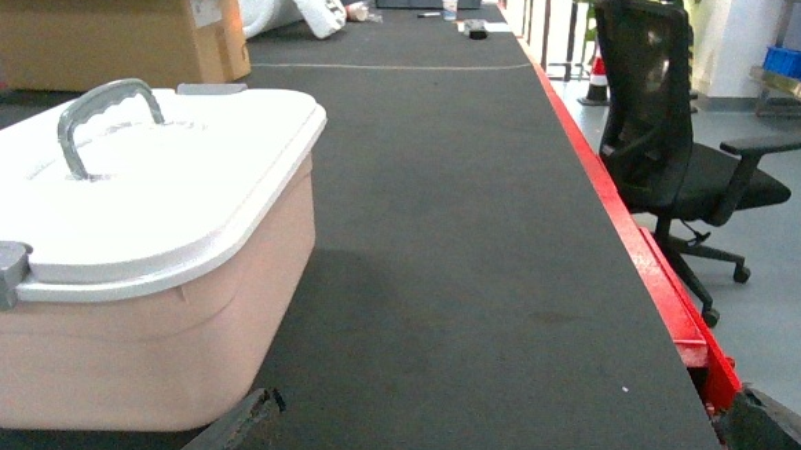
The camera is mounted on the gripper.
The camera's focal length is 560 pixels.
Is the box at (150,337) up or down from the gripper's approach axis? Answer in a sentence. You'd move down.
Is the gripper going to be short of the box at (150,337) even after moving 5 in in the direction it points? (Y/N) Y.
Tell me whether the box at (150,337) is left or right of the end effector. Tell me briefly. My answer: left.
